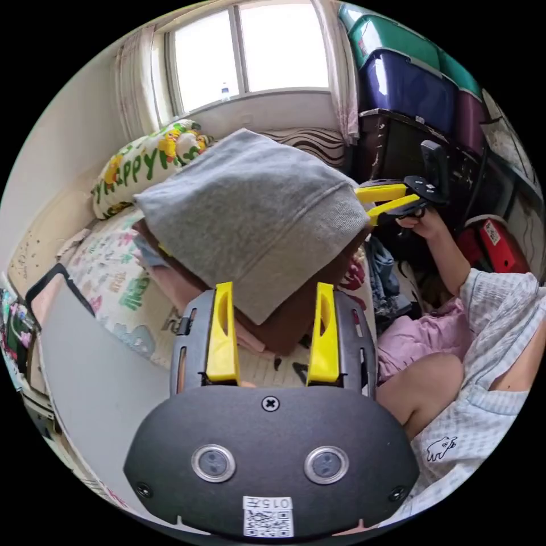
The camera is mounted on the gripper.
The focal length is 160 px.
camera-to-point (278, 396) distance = 5 centimetres
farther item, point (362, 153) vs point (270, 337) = point (362, 153)
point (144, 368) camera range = 17 centimetres
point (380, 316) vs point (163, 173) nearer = point (380, 316)
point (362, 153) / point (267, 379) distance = 113 centimetres
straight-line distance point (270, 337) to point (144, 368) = 21 centimetres
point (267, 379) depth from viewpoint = 17 centimetres
